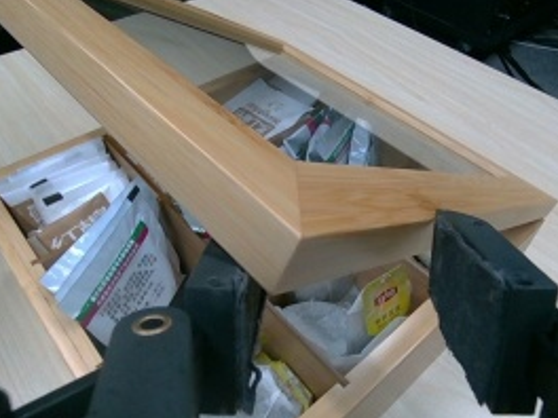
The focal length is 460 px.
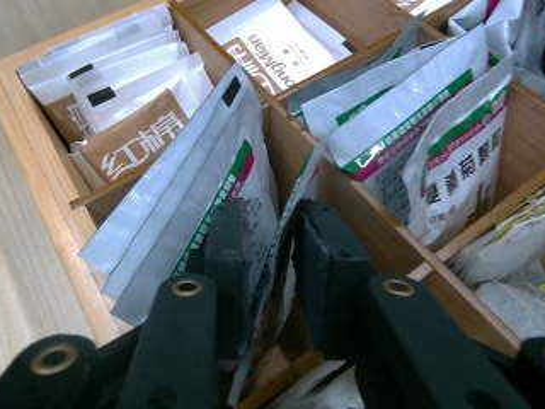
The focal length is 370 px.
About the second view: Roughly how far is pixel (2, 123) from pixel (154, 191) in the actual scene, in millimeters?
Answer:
They're about 72 mm apart.
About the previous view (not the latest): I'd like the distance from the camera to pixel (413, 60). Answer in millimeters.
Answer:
Close to 511 mm.
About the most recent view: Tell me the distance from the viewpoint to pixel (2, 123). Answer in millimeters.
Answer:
Approximately 117 mm.
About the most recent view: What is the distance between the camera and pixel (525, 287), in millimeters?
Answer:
The depth is 145 mm.
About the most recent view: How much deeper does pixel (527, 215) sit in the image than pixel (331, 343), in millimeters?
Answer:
By about 45 mm.
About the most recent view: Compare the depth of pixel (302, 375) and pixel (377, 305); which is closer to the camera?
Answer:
Pixel (377, 305) is nearer the lens.
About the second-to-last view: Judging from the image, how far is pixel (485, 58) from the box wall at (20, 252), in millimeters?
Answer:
About 1910 mm, straight-line.
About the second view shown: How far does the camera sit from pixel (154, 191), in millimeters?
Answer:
It's roughly 90 mm from the lens.
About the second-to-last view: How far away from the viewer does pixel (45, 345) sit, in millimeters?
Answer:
Roughly 277 mm from the viewpoint.
